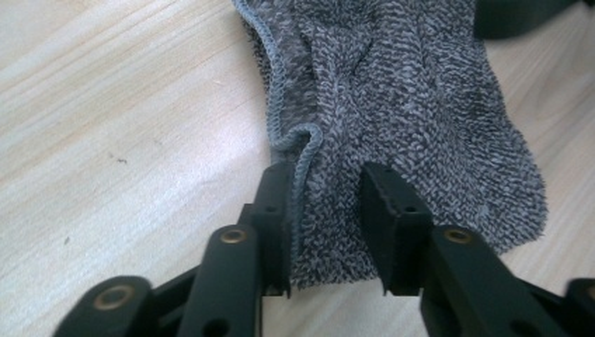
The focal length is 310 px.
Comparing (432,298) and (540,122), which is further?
(540,122)

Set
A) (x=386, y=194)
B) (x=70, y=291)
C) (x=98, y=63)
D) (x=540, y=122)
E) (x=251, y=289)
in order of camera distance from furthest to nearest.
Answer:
(x=540, y=122), (x=98, y=63), (x=70, y=291), (x=386, y=194), (x=251, y=289)

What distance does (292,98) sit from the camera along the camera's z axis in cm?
9.9

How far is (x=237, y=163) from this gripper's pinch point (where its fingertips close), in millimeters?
36

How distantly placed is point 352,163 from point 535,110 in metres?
0.128

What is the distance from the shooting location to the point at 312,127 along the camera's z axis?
88 mm

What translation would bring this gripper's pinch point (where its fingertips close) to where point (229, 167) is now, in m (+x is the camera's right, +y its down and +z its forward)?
(-0.037, -0.008, 0.008)

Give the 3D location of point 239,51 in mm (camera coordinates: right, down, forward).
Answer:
(-26, -52, 136)

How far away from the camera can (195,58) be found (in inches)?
5.16

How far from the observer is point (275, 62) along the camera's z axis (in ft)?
0.322

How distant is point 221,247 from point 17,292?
0.283 ft

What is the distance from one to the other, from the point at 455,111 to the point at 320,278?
0.085 m

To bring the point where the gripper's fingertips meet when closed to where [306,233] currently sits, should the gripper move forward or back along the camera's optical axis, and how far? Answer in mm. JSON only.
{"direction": "back", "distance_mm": 25}

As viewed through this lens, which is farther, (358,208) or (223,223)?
(223,223)

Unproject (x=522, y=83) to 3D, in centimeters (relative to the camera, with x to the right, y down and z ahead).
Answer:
(12.0, -4.5, 16.1)

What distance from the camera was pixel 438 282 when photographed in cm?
6.2

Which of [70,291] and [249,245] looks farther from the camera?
[70,291]

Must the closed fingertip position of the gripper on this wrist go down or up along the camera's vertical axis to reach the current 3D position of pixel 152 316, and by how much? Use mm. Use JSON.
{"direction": "down", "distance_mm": 20}

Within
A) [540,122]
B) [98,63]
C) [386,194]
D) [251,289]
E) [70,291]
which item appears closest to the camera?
[251,289]

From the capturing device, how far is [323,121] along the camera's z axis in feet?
0.295

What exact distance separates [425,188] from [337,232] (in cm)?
3.2

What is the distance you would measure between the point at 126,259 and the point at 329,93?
9.0cm

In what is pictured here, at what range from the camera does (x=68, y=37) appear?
123mm

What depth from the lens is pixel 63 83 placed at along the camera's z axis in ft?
0.388

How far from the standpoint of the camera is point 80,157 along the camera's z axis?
0.112m

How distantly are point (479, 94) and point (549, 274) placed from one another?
0.281 ft

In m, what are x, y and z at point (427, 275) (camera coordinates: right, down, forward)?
(0.029, 0.024, 0.067)
